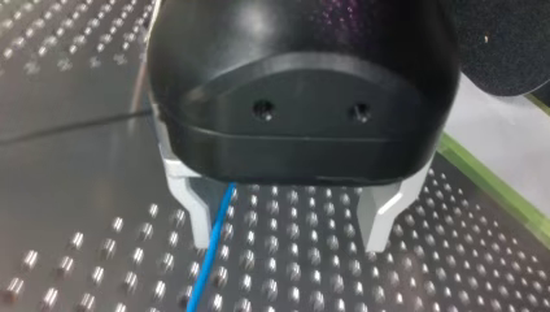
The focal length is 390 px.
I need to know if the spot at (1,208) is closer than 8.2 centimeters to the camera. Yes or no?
no
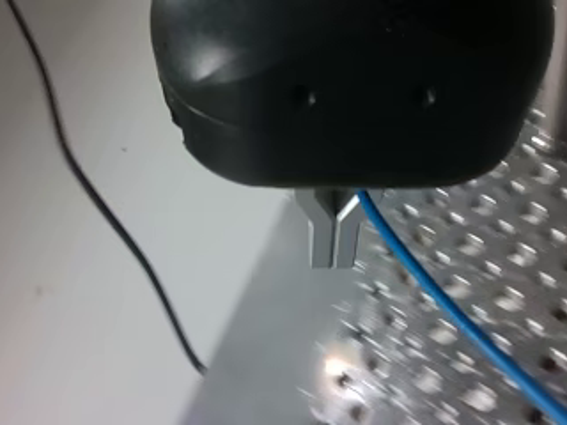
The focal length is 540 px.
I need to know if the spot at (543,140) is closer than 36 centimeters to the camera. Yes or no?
yes
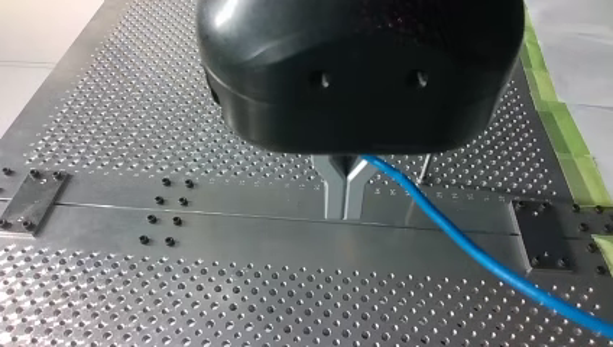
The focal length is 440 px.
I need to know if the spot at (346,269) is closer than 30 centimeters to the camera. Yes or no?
no
